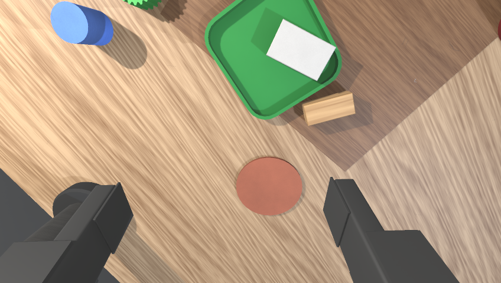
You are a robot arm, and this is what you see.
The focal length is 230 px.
What's the remaining forward stroke to the coaster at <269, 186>? I need it in metres. Roughly is fine. -> 0.14
Estimate the straight-line distance from the gripper tips to the block at <300, 50>. I need it in metres. Roughly is fine. -> 0.17
Which is nearer the fingertip pads, the spot at pixel <331, 171> or the block at <328, 108>? -> block at <328, 108>
